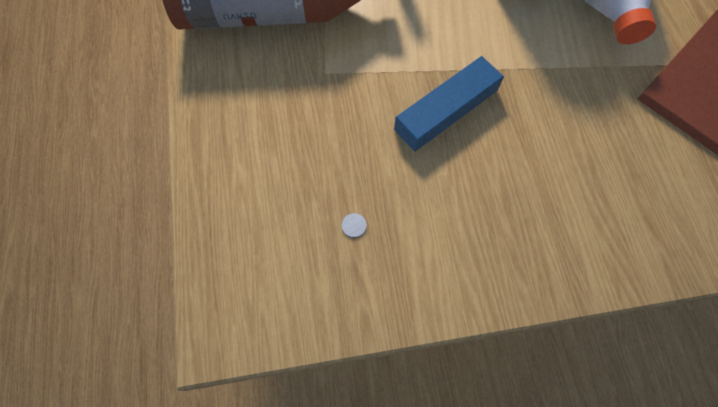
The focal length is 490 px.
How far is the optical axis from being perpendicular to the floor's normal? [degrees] Approximately 69°.
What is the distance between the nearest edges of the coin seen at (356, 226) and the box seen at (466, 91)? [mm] Approximately 72 millimeters.
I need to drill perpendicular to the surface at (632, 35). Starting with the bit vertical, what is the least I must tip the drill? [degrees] Approximately 90°.
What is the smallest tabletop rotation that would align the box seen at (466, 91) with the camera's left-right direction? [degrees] Approximately 39°.
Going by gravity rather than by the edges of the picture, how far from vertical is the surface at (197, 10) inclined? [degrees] Approximately 13°.
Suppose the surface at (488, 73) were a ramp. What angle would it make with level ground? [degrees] Approximately 0°.
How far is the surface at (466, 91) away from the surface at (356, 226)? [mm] Approximately 145 millimeters.
